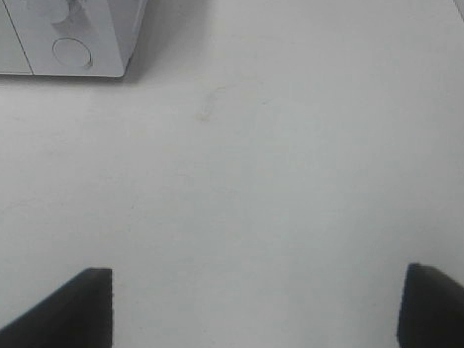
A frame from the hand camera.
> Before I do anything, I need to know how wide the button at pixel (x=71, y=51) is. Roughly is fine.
0.04 m
